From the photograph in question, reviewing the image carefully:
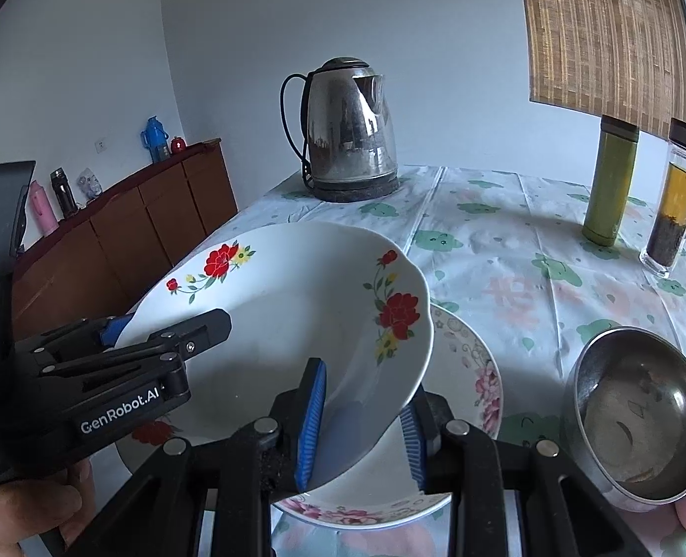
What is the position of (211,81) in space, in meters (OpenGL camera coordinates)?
(-1.012, 1.499, -1.798)

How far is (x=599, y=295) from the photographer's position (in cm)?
24.4

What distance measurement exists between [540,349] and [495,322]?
4.9cm

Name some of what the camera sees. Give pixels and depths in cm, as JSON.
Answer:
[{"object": "tablecloth", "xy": [529, 266], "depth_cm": 30.1}]

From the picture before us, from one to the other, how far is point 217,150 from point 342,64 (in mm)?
2086

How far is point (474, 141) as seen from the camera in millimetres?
1458

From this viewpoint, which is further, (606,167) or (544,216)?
(544,216)

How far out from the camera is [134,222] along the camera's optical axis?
1.56m

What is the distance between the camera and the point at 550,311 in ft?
0.80

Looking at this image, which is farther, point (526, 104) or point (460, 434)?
point (526, 104)

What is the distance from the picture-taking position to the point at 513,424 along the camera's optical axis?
0.17m

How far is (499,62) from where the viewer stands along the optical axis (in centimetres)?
113.2

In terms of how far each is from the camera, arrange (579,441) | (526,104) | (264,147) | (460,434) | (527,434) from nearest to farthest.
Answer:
(460,434) → (579,441) → (527,434) → (526,104) → (264,147)

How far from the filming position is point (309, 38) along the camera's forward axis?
140.4 centimetres

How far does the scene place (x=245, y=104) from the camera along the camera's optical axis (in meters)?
1.85

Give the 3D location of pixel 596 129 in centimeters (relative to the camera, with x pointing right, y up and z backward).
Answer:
(137.4, 84.6, -107.8)

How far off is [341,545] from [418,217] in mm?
397

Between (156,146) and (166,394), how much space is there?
250.3 cm
